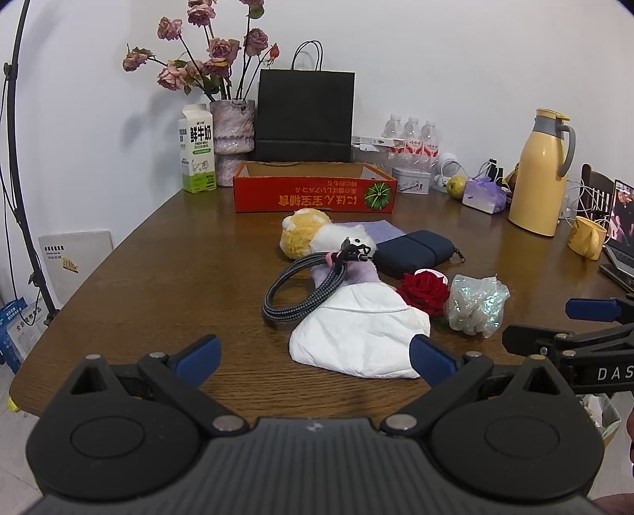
The surface at 335,373 and the surface at 269,272 sit about one hundred seventy-one millimetres from each other.
Along the camera's viewing axis, the surface at 335,373 is two hundred seventeen millimetres out.
As the crow flies, the surface at 524,140 to the surface at 117,308 is one thousand two hundred ninety-three millimetres.
distance from the surface at 343,407 to the surface at 251,133 is roughly seven hundred four millimetres
The surface at 343,407 appears at a camera distance of one hundred eighty-nine millimetres.
The depth of the surface at 251,133 is seven hundred seven millimetres.
